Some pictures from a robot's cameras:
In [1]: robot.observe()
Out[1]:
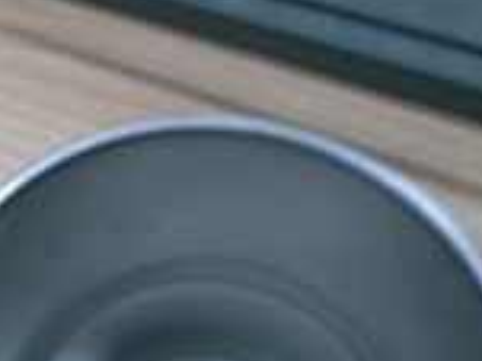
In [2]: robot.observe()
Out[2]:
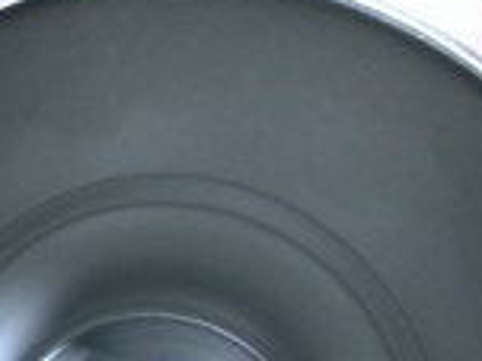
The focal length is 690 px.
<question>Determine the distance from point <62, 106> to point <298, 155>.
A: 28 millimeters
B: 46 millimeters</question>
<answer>A</answer>
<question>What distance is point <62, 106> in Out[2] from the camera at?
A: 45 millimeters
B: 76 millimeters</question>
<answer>B</answer>
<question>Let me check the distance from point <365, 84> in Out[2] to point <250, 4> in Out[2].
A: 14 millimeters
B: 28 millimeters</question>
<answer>A</answer>
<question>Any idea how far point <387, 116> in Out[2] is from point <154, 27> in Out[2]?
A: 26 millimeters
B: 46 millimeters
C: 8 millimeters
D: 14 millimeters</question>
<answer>A</answer>
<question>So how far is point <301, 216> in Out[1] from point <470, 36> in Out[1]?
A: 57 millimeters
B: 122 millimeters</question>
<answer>B</answer>
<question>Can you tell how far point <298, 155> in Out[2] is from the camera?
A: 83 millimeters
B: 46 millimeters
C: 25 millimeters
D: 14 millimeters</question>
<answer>A</answer>
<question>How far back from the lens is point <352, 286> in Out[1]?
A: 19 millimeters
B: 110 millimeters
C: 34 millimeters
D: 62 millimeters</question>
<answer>B</answer>
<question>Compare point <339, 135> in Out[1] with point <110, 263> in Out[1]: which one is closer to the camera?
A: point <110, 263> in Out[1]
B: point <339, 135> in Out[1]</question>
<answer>A</answer>
